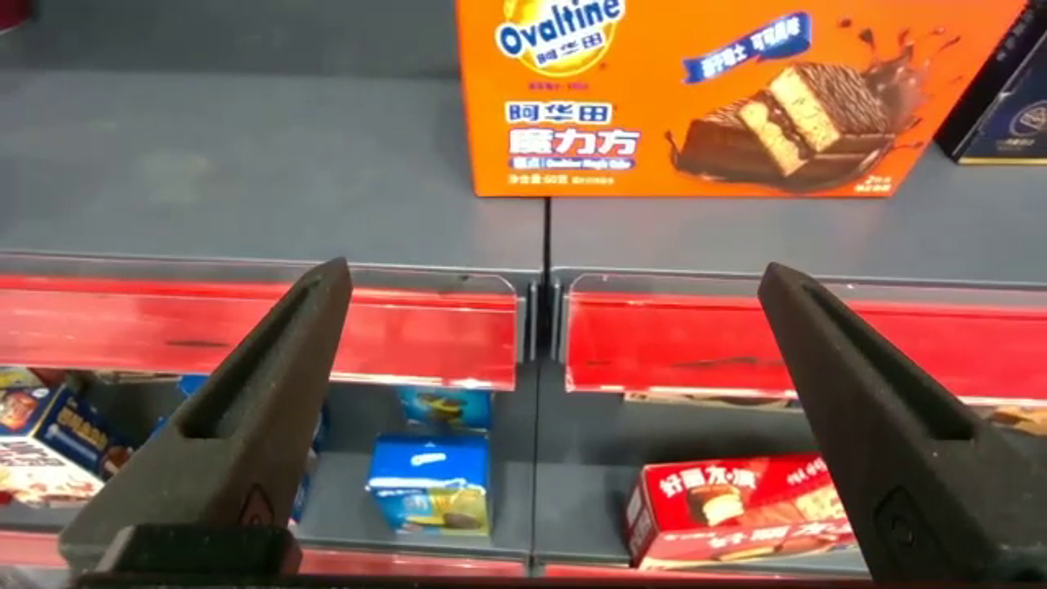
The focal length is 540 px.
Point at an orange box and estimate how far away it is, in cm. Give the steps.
Position in the image: (651, 97)
Edges: (465, 98), (957, 98)
Size in pixels = 957 - 465 = 492 px
True size ≈ 18.1 cm
Distance from the camera = focal length · true size / size in pixels = 540 · 18.1 / 492 = 19.9 cm
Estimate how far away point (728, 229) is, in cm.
22.1
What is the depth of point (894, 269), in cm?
20.7
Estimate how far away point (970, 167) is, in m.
0.247
